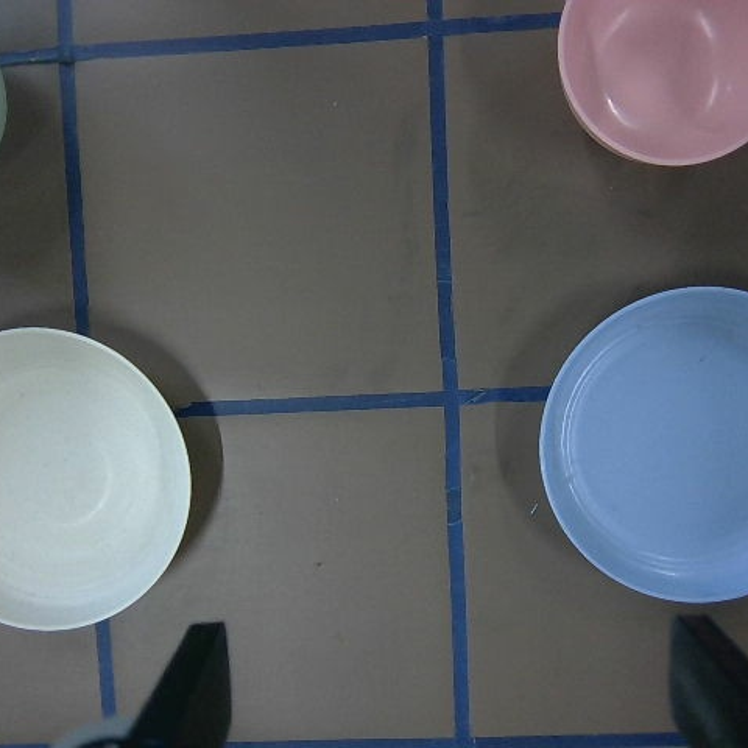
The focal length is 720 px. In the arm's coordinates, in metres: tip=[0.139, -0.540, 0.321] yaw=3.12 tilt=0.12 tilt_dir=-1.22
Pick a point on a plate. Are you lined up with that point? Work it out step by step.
Plate: pixel (702, 427)
Spot straight below the gripper: (432, 458)
Gap right in the image ≈ 0.177 m
Gap up in the image ≈ 0.018 m
Image right, in the arm's axes = (cos(yaw), sin(yaw)) = (cos(3.12), sin(3.12)) = (-1.000, 0.022)
Image up, in the arm's axes = (-sin(yaw), cos(yaw)) = (-0.022, -1.000)
Move = gap right · image right + gap up · image up = 0.177 · (-1.000, 0.022) + 0.018 · (-0.022, -1.000) = (-0.177, -0.014) m
New position = tip + move = (0.139, -0.540) + (-0.177, -0.014) = (-0.038, -0.554) m
Distance to move = √((-0.177)² + (-0.014)²) = 0.178 m
Lined up (within 0.02 m)? 0.178 ≥ 0.02, so no
